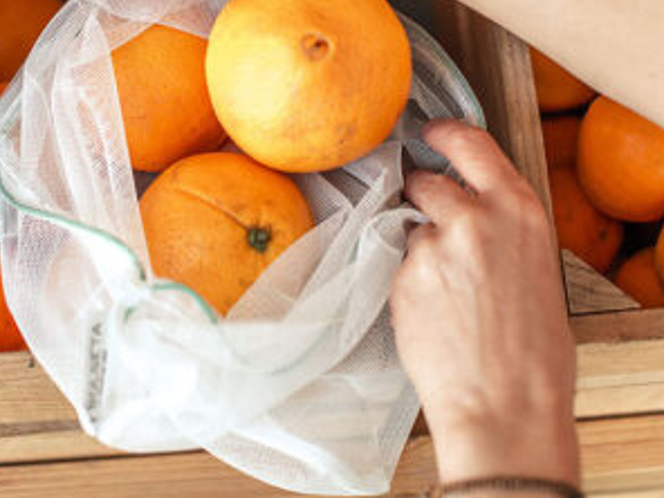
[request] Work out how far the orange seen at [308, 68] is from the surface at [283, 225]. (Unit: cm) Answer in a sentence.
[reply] The direct distance between the orange seen at [308, 68] and the surface at [283, 225] works out to 6.8 cm.
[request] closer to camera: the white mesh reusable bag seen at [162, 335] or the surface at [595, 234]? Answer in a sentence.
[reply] Measured from the camera, the closer of the white mesh reusable bag seen at [162, 335] and the surface at [595, 234] is the white mesh reusable bag seen at [162, 335].
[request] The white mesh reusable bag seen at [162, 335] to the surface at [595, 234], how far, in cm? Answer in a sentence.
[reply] distance from the white mesh reusable bag seen at [162, 335] to the surface at [595, 234] is roughly 28.1 cm
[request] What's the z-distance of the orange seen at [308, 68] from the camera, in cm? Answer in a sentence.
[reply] Relative to the camera, the orange seen at [308, 68] sits at a depth of 60.4 cm.
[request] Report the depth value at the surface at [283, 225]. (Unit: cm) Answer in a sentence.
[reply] The surface at [283, 225] has a depth from the camera of 62.7 cm.
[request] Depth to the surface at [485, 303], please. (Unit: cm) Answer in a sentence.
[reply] From where the picture was taken, the surface at [485, 303] is about 58.7 cm away.
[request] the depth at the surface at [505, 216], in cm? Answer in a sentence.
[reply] From the viewpoint of this photo, the surface at [505, 216] is 60.8 cm away.
